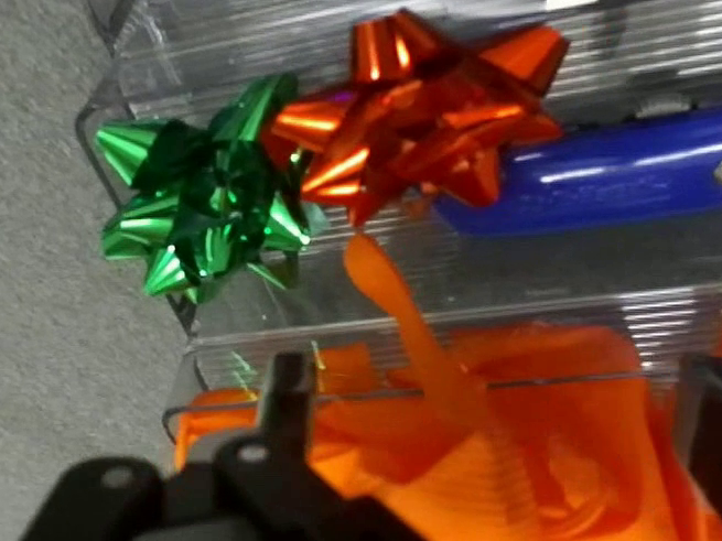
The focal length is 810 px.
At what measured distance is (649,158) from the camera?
205 millimetres

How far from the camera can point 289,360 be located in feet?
0.501

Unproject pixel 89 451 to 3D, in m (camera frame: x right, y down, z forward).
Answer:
(-0.142, 0.095, 0.420)

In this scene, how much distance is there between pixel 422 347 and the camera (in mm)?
217

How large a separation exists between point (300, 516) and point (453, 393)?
11.0 centimetres

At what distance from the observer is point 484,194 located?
0.206 meters

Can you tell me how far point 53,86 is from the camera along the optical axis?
27.3cm

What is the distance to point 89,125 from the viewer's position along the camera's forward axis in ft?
0.885

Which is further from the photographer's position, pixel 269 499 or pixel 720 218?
pixel 720 218

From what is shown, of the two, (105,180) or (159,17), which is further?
(105,180)

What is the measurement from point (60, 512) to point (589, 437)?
0.134 m

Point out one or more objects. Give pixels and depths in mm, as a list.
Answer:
- blue cutter (717, 155): 200 mm
- green bow (209, 195): 208 mm
- red bow (419, 117): 193 mm

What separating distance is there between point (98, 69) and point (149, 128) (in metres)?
0.075

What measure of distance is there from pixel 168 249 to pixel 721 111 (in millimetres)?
144

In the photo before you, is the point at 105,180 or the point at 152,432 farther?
the point at 152,432

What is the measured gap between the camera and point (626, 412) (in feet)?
0.660

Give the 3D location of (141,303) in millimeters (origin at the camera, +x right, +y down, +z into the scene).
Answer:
(-92, 14, 340)

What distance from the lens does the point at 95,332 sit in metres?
0.355
